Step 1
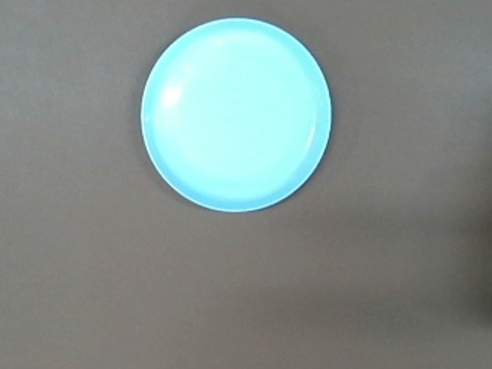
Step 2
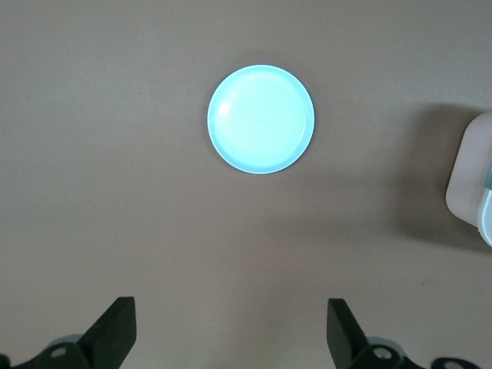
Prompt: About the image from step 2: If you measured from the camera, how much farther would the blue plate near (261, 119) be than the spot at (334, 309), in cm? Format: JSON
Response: {"answer_cm": 44.5}

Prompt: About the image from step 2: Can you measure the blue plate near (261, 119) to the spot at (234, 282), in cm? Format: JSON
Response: {"answer_cm": 31.8}

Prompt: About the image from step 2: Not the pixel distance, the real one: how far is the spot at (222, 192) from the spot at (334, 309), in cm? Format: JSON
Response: {"answer_cm": 48.2}

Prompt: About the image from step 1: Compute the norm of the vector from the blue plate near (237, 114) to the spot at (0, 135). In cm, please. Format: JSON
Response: {"answer_cm": 24.2}

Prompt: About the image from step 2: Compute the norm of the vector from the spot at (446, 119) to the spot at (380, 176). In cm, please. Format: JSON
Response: {"answer_cm": 15.2}

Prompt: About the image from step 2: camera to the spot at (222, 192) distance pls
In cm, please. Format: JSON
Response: {"answer_cm": 61.0}

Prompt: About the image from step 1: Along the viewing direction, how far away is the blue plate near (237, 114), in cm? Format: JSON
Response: {"answer_cm": 59.1}

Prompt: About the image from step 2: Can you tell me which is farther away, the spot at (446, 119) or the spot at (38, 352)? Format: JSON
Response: {"answer": "spot at (38, 352)"}

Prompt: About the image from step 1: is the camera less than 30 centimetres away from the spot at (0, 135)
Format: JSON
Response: {"answer": false}

